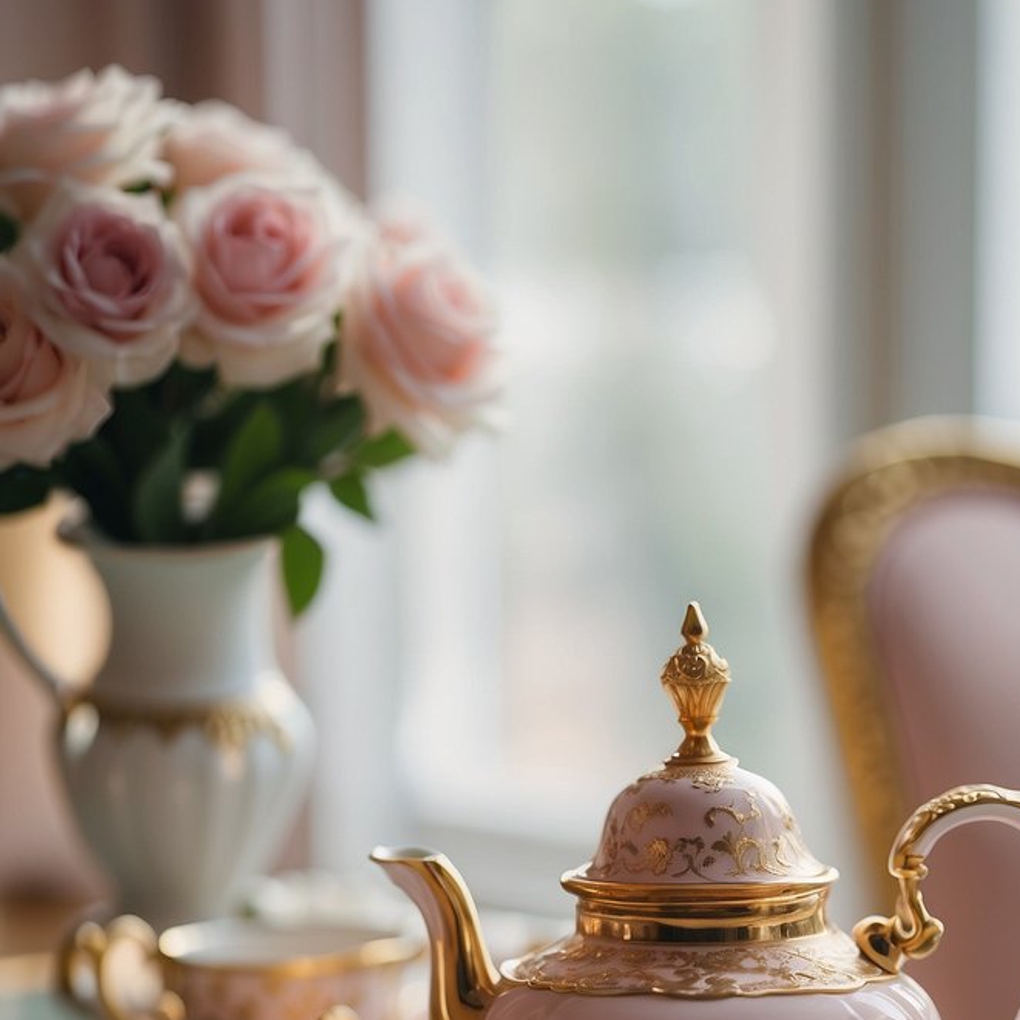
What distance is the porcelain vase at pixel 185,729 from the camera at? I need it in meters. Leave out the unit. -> 1.45
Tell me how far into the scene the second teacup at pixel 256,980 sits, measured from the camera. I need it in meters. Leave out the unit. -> 1.34
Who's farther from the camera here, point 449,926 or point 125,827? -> point 125,827
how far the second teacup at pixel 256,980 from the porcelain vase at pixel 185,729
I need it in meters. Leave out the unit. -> 0.16
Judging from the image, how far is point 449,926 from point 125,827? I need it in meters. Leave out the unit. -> 0.43
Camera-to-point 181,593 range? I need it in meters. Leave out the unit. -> 1.44
